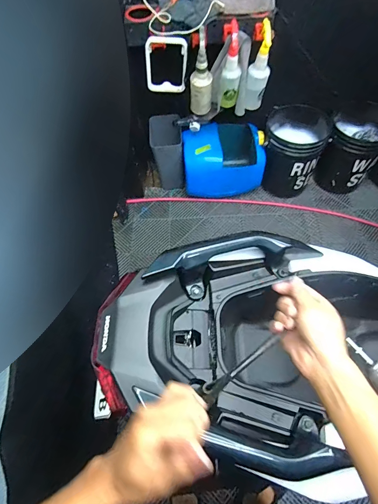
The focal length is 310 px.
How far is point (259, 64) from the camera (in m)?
1.17
